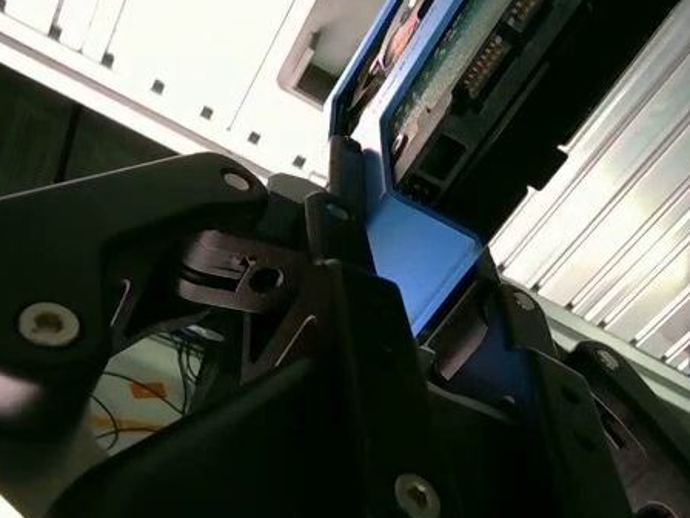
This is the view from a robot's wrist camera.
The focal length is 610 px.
**Where along the depth axis is the disk seen at (478, 37), counting from the camera in cm? Round it.**
13 cm.

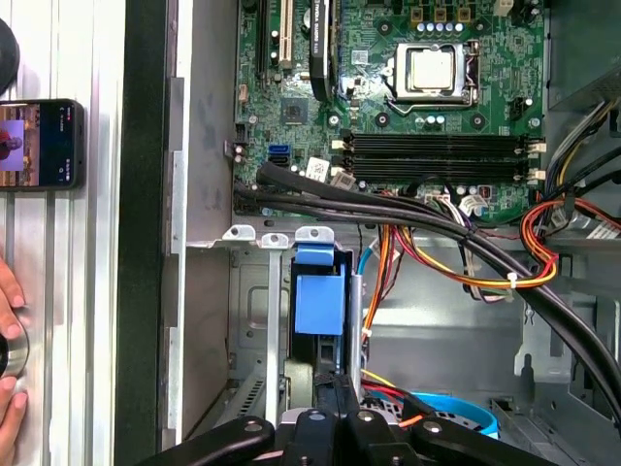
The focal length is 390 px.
**Where along the depth axis is the spot at pixel (510, 140), counting from the camera in cm? Round it.**
30 cm.

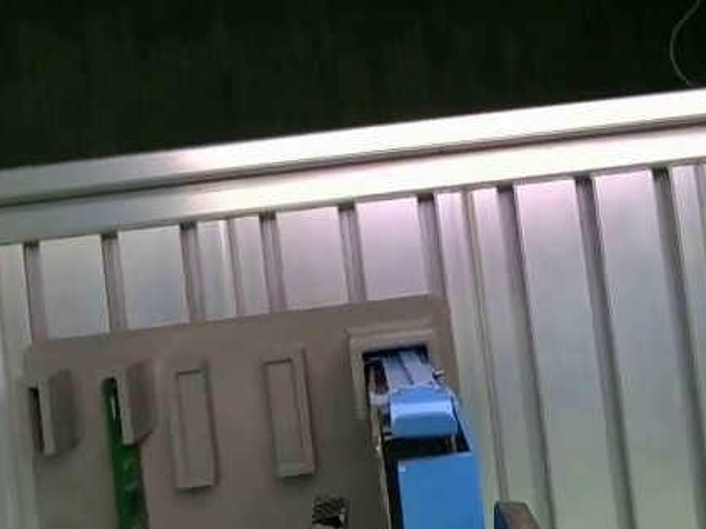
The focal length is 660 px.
**Where along the depth axis is the spot at pixel (252, 416), counting from the camera in cm? Round it.**
32 cm.

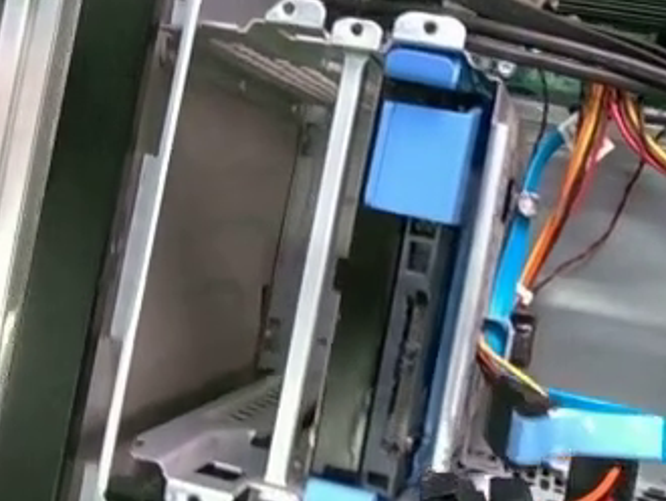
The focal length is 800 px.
**Where along the depth axis is the disk seen at (398, 306), counting from the camera in cm? Round it.**
20 cm.

